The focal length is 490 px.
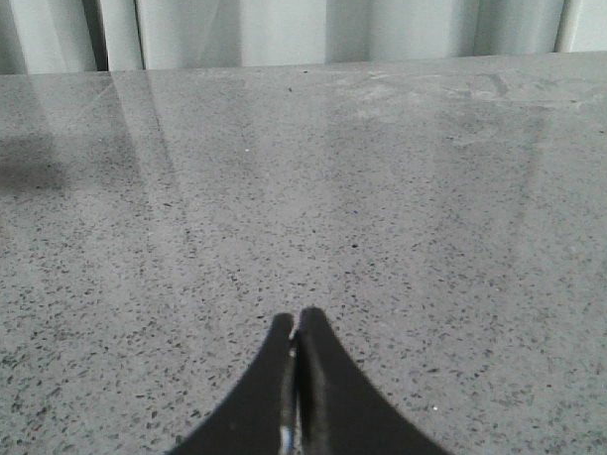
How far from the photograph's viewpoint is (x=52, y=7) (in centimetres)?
57.0

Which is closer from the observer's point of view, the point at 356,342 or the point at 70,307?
the point at 356,342

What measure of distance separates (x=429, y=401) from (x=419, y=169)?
0.202 m

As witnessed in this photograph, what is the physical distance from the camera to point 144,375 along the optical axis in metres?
0.194

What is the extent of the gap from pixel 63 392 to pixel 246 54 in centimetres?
52.9

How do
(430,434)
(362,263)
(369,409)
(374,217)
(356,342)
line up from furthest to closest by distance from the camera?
(374,217) > (362,263) > (356,342) > (430,434) > (369,409)

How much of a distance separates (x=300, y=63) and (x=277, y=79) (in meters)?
0.087

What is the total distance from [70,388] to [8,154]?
27.6cm

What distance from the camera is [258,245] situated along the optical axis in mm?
270

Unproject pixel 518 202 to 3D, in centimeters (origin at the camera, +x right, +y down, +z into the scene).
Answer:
(13.2, -1.5, 30.4)

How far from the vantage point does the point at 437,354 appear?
7.89 inches

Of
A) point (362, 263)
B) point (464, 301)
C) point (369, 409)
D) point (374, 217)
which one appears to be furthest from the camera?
point (374, 217)

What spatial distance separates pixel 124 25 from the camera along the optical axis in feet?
1.928

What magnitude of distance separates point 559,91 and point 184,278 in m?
0.429

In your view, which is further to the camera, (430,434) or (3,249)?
(3,249)

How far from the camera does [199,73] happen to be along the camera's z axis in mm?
587

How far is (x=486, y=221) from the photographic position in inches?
11.24

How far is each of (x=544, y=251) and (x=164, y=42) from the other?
51.4 cm

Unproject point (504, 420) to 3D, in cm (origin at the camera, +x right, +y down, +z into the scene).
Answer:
(7.0, 6.7, 17.4)

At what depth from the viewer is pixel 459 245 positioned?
26.5cm

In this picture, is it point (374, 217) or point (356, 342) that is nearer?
point (356, 342)

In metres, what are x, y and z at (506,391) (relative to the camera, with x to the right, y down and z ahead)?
(0.075, 0.060, 0.185)

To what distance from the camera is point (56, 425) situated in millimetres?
176
